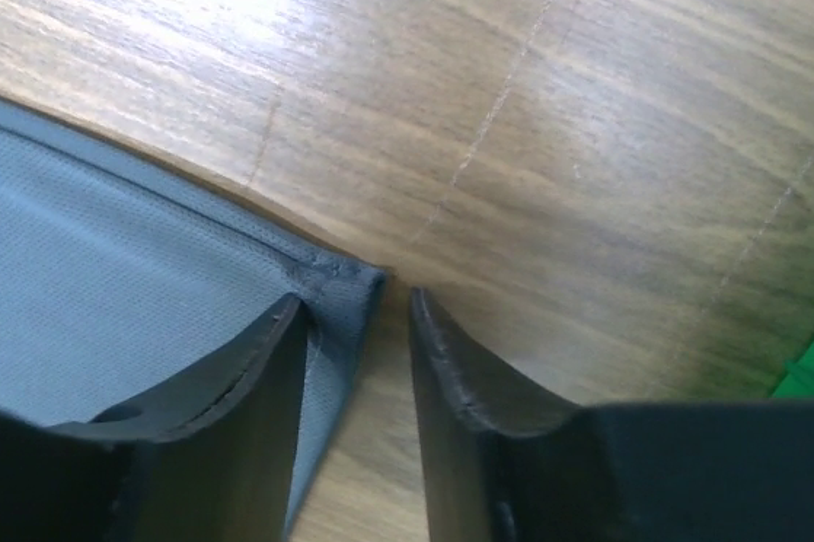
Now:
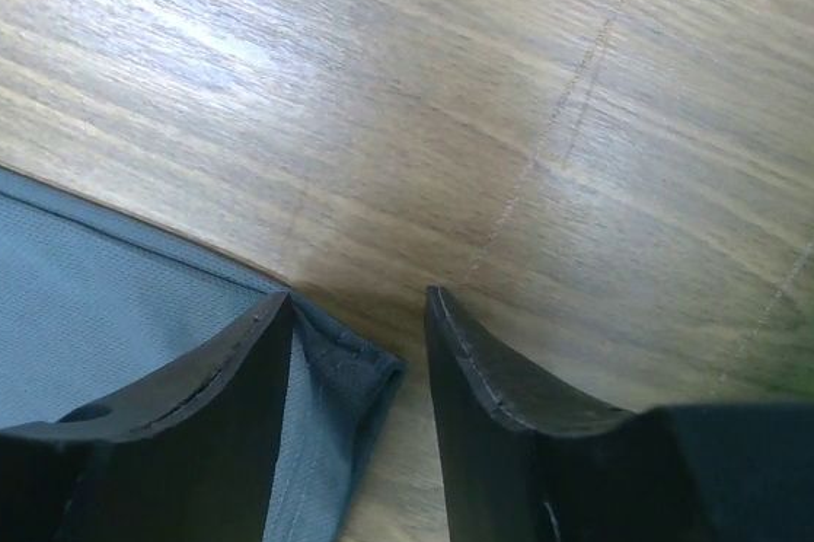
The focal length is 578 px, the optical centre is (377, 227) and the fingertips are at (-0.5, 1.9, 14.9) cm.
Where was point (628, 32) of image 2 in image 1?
out of view
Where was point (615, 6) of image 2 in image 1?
out of view
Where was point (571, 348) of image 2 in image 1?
[565, 252]
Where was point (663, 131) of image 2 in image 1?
[669, 11]
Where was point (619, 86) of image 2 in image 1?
out of view
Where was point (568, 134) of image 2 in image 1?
[565, 16]
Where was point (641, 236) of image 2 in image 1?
[642, 130]
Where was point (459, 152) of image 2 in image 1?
[446, 39]
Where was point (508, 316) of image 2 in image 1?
[499, 219]
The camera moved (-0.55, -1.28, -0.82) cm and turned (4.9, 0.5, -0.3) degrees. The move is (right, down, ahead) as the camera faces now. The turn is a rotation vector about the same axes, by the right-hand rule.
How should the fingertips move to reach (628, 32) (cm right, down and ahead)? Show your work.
Same point in image 1: out of view, so can't triangulate
Depth ≈ 13.2 cm
Right of the camera = (x − centre x) × depth ÷ focal length = (628 − 377) × 13.2 ÷ 578 = 5.7 cm
Down from the camera = (y − centre y) × depth ÷ focal length = (32 − 227) × 13.2 ÷ 578 = -4.5 cm
Offset = (right, down, depth) − fingertips = (5.7, -4.5, 13.2) − (-0.5, 1.9, 14.9) = (6.2, -6.4, -1.7) cm
If I closed now, would that point be between the fingertips? no
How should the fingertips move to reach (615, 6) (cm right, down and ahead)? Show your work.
Same point in image 1: out of view, so can't triangulate
Depth ≈ 13.1 cm
Right of the camera = (x − centre x) × depth ÷ focal length = (615 − 377) × 13.1 ÷ 578 = 5.4 cm
Down from the camera = (y − centre y) × depth ÷ focal length = (6 − 227) × 13.1 ÷ 578 = -5.0 cm
Offset = (right, down, depth) − fingertips = (5.4, -5.0, 13.1) − (-0.5, 1.9, 14.9) = (5.9, -6.9, -1.8) cm
If I closed now, would that point be between the fingertips? no
